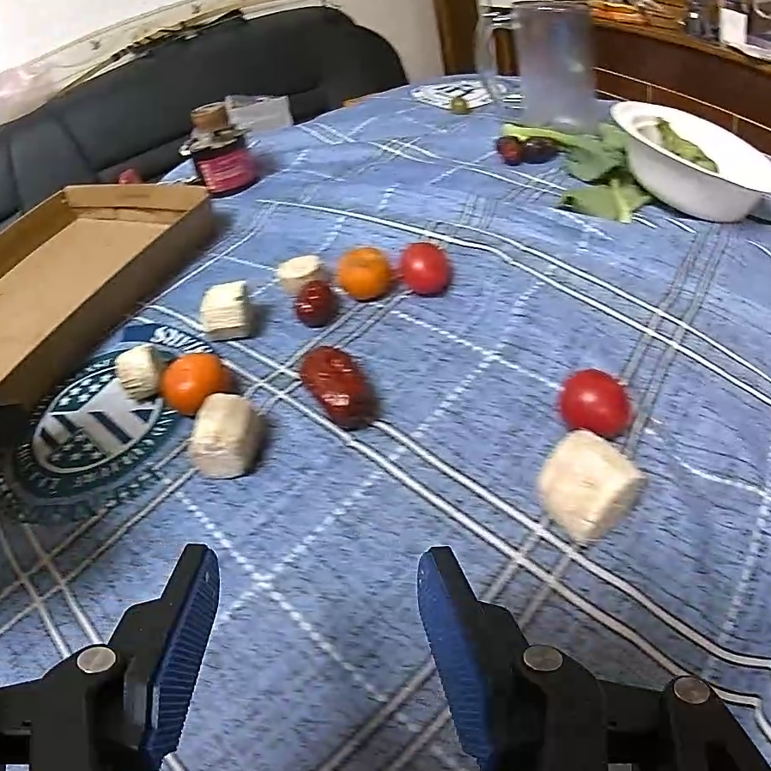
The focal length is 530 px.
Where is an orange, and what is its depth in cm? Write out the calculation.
Pixel: (197, 375)
Opposite edges: (165, 400), (221, 362)
Span in pixels = √((221 − 165)² + (400 − 362)²) = 68 px
Physical span ≈ 3.5 cm
Depth = focal length × physical span ÷ span in pixels = 530 × 3.5 ÷ 68 = 27.3 cm
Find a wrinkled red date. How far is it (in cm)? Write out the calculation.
Pixel: (331, 375)
Opposite edges: (312, 349), (367, 423)
Span in pixels = √((367 − 312)² + (423 − 349)²) = 92 px
Physical span ≈ 4.4 cm
Depth = focal length × physical span ÷ span in pixels = 530 × 4.4 ÷ 92 = 25.3 cm
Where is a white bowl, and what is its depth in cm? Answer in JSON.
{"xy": [718, 197], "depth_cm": 27.1}
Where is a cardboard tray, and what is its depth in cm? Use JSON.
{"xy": [74, 266], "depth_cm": 41.8}
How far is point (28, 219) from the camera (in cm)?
44.4
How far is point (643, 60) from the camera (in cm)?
67.7
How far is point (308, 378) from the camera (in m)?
0.243
